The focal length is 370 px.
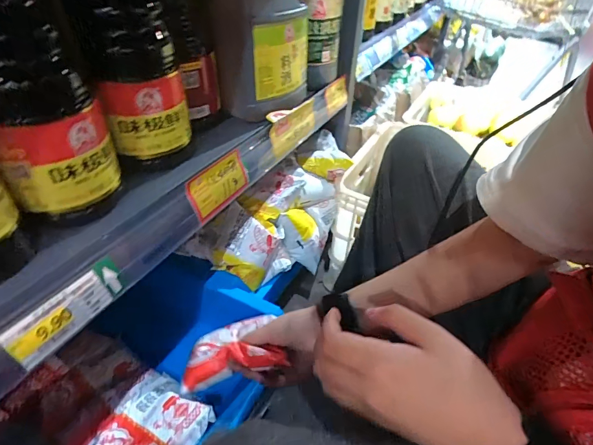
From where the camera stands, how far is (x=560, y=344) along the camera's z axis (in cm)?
29.4

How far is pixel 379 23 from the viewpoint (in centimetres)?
89.0

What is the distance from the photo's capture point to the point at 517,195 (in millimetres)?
300

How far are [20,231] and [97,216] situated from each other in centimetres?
5.9

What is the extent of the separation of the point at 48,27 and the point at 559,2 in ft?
4.724

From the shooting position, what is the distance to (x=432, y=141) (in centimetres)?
47.4

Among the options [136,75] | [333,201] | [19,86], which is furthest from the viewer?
[333,201]

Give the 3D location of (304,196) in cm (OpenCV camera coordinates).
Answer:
(1.6, -4.8, 67.5)

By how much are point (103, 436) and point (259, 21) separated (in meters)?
0.559

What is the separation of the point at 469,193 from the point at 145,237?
0.361 meters

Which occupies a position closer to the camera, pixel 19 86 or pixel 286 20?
pixel 19 86

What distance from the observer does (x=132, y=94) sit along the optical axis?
379 millimetres

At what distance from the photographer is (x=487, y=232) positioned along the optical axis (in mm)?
350

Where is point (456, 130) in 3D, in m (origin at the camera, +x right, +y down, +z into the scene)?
(0.453, -0.259, 1.005)

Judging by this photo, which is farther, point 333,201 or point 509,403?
point 333,201

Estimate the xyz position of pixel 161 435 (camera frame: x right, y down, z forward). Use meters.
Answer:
(-0.166, 0.267, 0.481)

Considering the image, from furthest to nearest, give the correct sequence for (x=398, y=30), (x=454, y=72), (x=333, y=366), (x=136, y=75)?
(x=454, y=72), (x=398, y=30), (x=136, y=75), (x=333, y=366)

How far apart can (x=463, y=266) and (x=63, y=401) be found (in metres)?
0.538

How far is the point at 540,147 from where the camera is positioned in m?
0.280

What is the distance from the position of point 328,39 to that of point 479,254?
1.474ft

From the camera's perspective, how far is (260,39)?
479 mm

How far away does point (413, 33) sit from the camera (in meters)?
1.071

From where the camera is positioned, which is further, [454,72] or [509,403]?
[454,72]
